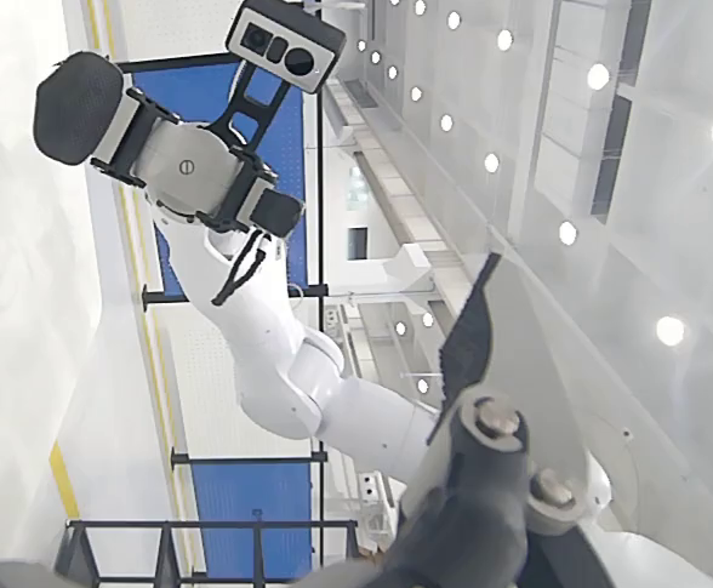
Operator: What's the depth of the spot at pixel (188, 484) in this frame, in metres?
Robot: 3.788
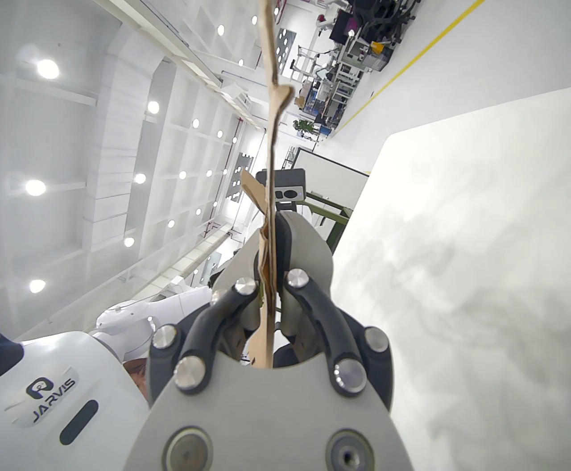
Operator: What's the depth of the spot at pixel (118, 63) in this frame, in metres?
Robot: 2.943
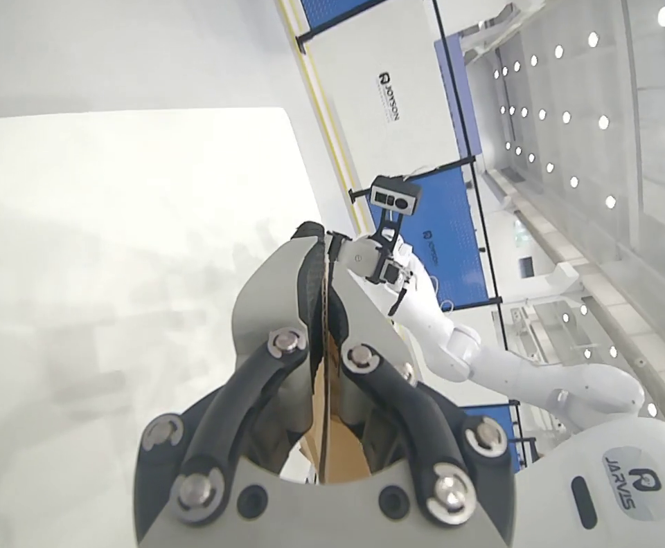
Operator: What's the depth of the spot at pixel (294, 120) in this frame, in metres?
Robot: 2.478
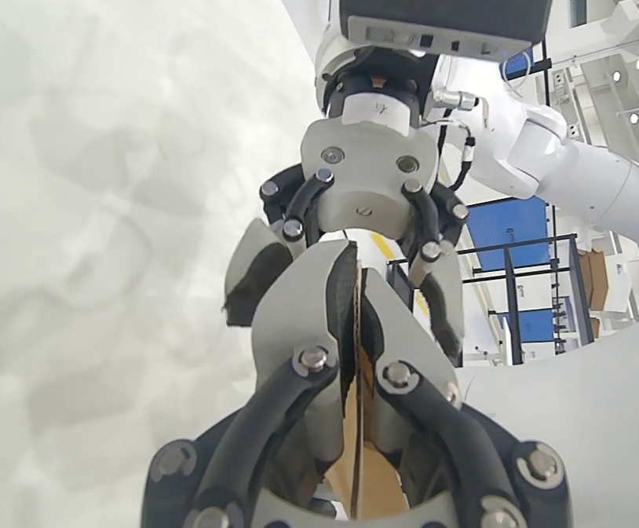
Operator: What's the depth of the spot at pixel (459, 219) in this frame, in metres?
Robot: 0.184
